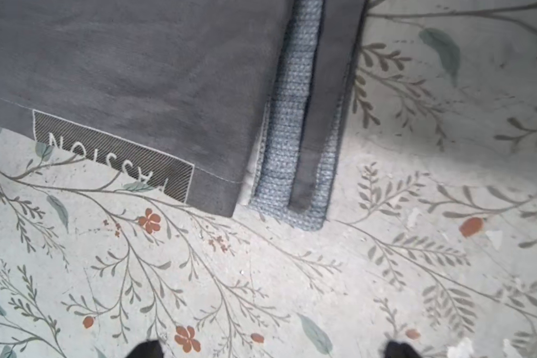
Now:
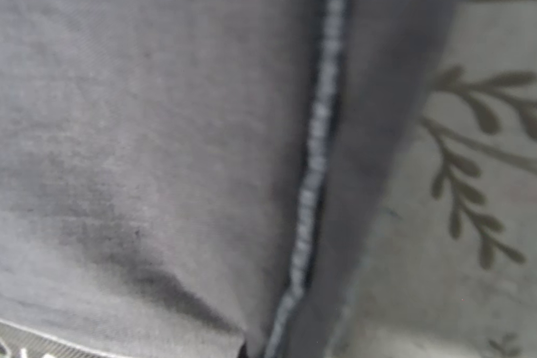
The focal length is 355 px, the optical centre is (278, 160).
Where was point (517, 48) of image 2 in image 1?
[375, 44]
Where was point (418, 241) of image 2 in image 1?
[338, 122]
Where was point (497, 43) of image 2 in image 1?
[369, 42]
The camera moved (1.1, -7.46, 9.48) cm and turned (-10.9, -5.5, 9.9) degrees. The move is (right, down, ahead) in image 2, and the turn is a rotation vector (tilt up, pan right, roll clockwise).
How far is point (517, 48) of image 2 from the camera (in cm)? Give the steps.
Match in image 1: (375, 44)
Lens distortion: small, but non-square pixels can throw off triangulation
Estimated depth ≈ 5.8 cm
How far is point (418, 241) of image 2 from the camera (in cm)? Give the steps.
Match in image 1: (338, 122)
Lens distortion: small, but non-square pixels can throw off triangulation
Estimated depth ≈ 7.6 cm
